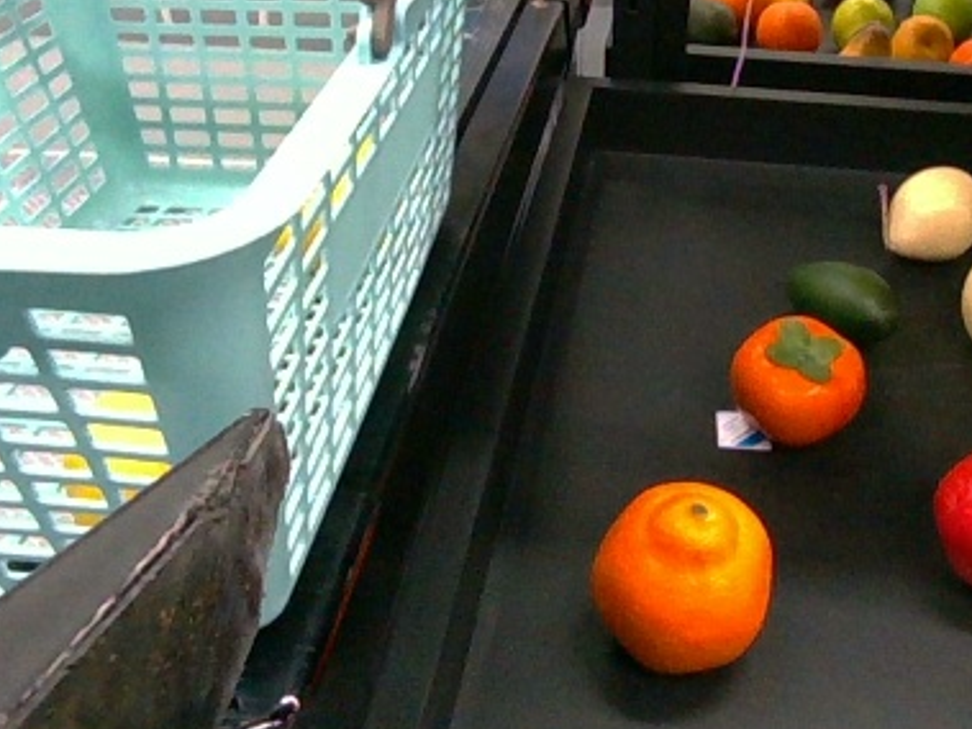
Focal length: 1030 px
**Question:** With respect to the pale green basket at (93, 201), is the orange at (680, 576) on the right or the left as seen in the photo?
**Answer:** right

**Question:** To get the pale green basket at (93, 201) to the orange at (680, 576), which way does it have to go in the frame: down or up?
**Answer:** down

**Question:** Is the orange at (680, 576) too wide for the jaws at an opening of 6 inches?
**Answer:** No.

